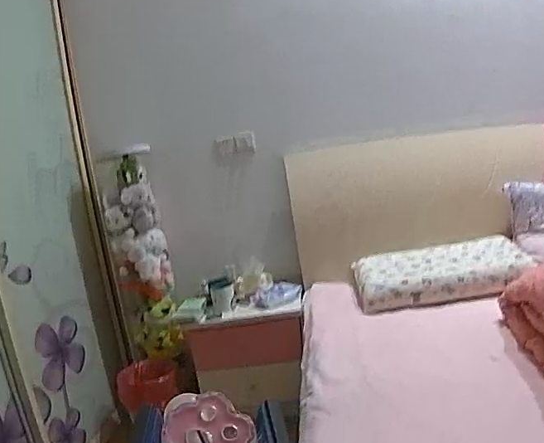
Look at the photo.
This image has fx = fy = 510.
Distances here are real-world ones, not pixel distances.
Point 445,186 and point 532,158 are 0.43 metres apart.
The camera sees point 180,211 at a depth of 2.22 metres.
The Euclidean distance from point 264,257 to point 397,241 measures 0.57 metres.
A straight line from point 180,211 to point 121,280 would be 0.40 metres long.
